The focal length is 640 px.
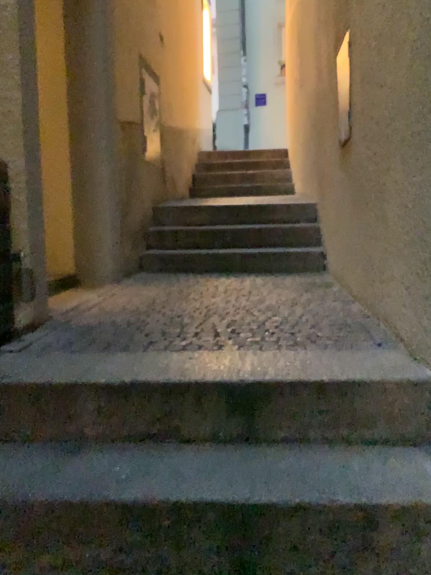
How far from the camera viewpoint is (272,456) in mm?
1616

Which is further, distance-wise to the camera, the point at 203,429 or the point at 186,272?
the point at 186,272

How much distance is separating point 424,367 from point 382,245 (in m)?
0.72

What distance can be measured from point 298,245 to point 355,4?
2214 millimetres

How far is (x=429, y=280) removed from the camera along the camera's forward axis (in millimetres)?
1682

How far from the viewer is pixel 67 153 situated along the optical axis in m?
4.06

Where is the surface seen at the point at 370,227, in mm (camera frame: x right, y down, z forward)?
(638, -247, 2606)

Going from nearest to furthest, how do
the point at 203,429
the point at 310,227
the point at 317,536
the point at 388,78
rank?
the point at 317,536 < the point at 203,429 < the point at 388,78 < the point at 310,227

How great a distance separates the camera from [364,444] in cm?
163

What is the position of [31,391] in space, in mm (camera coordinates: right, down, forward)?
(-504, 283, 1772)

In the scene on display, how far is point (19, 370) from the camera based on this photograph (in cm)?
192

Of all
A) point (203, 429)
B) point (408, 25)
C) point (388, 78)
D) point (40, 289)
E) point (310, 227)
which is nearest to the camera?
point (203, 429)

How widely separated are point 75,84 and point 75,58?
0.17 meters

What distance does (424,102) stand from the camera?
1701mm

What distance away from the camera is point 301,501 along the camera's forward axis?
1.42 meters

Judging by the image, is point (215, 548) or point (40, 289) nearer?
point (215, 548)

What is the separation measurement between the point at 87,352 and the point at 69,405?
0.36m

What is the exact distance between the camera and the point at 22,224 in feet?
7.72

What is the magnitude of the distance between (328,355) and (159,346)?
0.57m

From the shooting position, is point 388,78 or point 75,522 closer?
point 75,522

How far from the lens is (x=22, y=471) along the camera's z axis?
1.58 m

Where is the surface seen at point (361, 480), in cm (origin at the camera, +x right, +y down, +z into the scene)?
(34, 45, 150)

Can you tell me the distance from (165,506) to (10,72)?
1.63 meters
